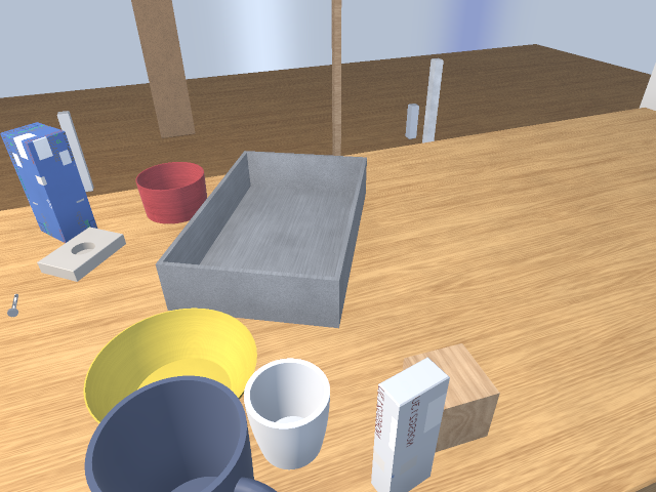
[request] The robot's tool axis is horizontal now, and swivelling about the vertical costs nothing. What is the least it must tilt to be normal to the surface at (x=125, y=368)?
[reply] 36°
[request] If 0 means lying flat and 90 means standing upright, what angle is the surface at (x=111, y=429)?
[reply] 89°
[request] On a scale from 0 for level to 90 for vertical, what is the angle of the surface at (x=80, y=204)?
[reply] 90°
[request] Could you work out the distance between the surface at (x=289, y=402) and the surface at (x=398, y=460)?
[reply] 109 millimeters
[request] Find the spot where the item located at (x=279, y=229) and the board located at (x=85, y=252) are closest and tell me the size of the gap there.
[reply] 109 millimeters
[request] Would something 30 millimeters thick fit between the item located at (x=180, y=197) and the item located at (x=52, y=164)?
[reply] yes
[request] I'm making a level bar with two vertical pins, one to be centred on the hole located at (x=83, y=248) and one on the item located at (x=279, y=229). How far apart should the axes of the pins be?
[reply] 240 millimeters
